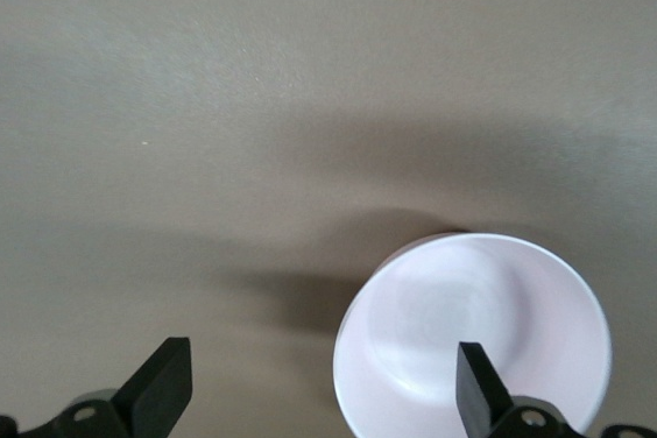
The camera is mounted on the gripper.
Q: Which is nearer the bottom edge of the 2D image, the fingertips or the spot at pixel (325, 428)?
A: The spot at pixel (325, 428) is closer to the bottom edge than the fingertips.
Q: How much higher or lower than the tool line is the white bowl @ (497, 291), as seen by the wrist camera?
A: To bring the jaws onto the white bowl vertically in the wrist view, the gripper should travel 11 millimeters up.
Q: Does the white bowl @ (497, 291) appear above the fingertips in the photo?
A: Yes.
